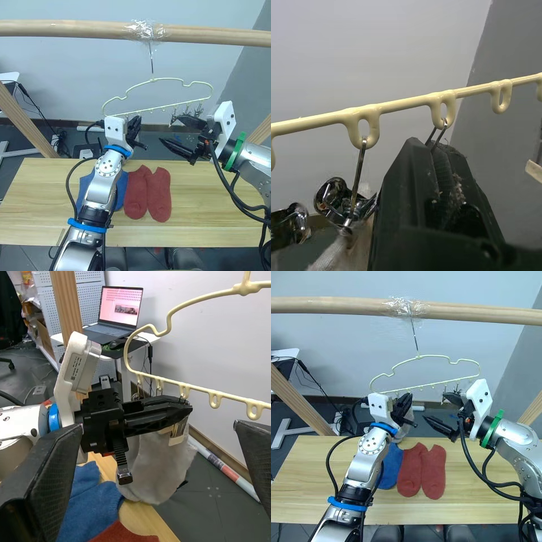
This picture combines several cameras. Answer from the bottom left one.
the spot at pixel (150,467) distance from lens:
30.9 centimetres
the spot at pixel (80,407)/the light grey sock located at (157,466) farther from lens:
the light grey sock located at (157,466)
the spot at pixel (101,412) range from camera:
17.9 centimetres
